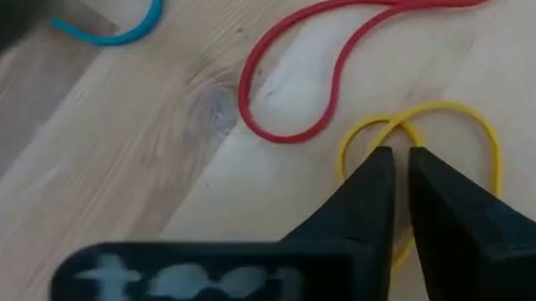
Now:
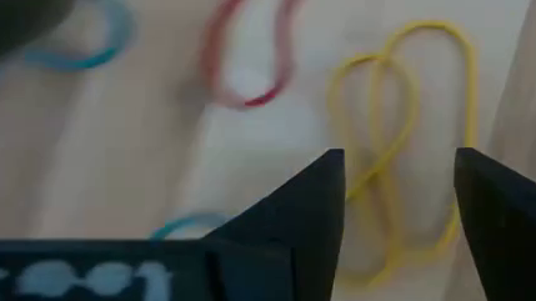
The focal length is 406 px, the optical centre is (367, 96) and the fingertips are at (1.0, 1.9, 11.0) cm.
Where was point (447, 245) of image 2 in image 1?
out of view
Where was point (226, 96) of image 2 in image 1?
[254, 124]
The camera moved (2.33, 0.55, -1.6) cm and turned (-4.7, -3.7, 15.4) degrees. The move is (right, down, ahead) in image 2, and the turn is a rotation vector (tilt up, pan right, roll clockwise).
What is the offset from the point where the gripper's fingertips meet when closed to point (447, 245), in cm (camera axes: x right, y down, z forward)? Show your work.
Same point in image 1: out of view, so can't triangulate
Estimated depth: about 12.3 cm
Right of the camera = (x - centre x) * depth / focal length = (447 - 367) * 12.3 / 406 = 2.4 cm
Down from the camera = (y - centre y) * depth / focal length = (245 - 96) * 12.3 / 406 = 4.5 cm
Offset = (right, down, depth) - fingertips = (2.4, 4.5, 12.3) - (1.0, 1.9, 11.0) = (1.4, 2.6, 1.3) cm
Between the fingers? no
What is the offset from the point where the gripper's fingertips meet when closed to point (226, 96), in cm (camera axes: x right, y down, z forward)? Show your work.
Same point in image 1: (254, 124)
Lens distortion: small
Without the rotation = (254, 124) rotated by (4.7, 3.7, -15.4) degrees = (289, 116)
Shift in x = 289 - 226 = 63 px
Pixels from centre = 289 - 367 = -78 px
Depth = (focal length * move right - pixels from centre * move ahead) / shift = (406 * 2.33 - (-78) * (-1.6)) / 63 = (945.98 - 124.8) / 63 = 821.18 / 63 = 13.0 cm
Right of the camera = (x - centre x) * depth / focal length = (226 - 367) * 13.0 / 406 = -4.5 cm
Down from the camera = (y - centre y) * depth / focal length = (96 - 96) * 13.0 / 406 = 0.0 cm
Offset = (right, down, depth) - fingertips = (-4.5, 0.0, 13.0) - (1.0, 1.9, 11.0) = (-5.5, -1.9, 2.0) cm
Between the fingers? no
